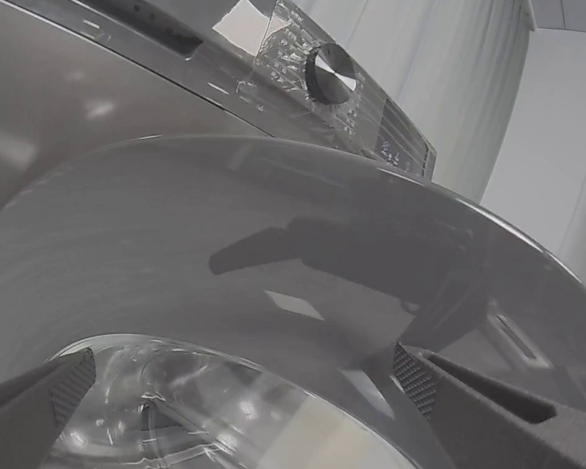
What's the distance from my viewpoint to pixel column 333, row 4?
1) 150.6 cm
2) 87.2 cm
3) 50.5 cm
2)
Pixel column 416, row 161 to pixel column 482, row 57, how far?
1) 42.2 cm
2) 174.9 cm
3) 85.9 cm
2)
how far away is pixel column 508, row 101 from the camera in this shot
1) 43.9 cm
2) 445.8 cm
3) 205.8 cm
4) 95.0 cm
3)
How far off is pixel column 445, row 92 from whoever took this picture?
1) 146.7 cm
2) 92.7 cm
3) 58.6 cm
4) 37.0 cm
1)
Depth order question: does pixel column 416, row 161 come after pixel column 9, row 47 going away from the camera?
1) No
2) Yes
2)
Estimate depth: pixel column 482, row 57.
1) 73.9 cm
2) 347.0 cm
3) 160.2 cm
3)
